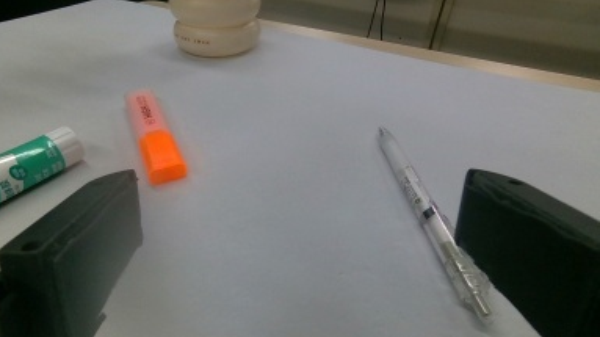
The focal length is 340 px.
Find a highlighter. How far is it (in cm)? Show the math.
Location: (165, 163)
Endpoints: (137, 141), (170, 130)
Apparent span = √((170 − 137)² + (141 − 130)²) = 35 px
True span ≈ 2.3 cm
Distance from the camera = focal length × true span ÷ apparent span = 340 × 2.3 ÷ 35 = 22.3 cm
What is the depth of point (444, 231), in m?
0.176
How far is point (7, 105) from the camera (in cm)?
29.6
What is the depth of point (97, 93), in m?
0.315
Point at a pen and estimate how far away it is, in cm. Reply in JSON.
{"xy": [469, 279], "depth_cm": 15.6}
